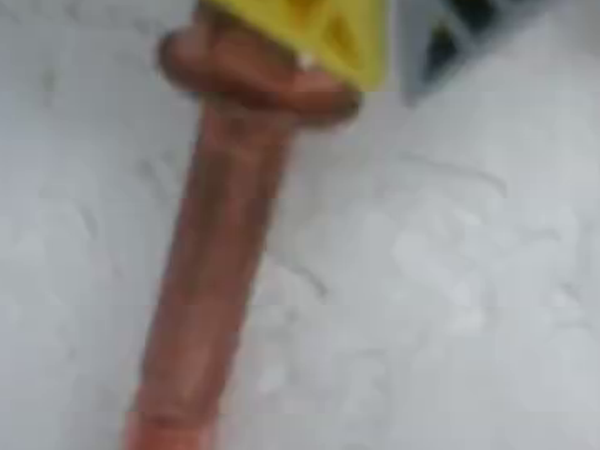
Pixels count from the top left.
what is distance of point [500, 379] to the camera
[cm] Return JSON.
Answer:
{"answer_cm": 12.3}
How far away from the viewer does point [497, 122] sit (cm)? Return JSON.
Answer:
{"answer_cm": 12.0}
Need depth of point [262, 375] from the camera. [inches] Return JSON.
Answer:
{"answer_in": 5.0}
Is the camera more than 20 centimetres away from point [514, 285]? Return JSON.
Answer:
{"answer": false}
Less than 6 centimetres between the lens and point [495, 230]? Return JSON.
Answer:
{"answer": false}
